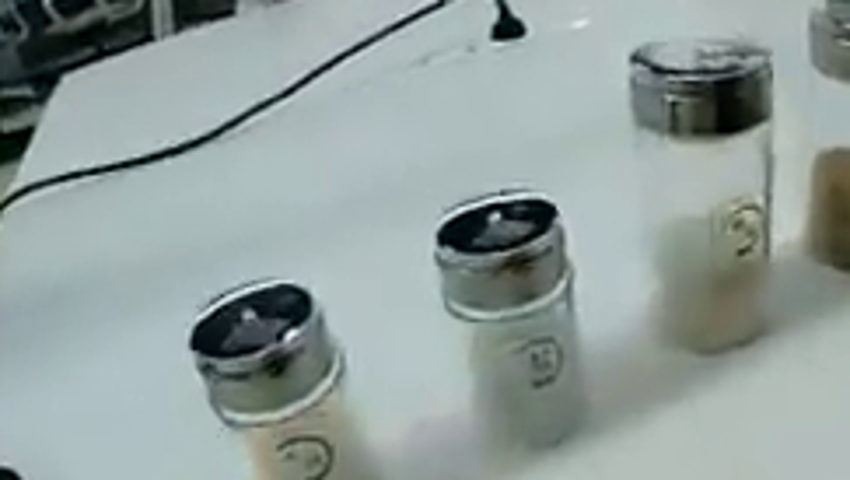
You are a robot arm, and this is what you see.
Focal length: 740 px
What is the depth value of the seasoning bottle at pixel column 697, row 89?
8.7 inches, roughly.
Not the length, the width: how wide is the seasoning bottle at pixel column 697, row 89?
Probably around 1.6 inches.
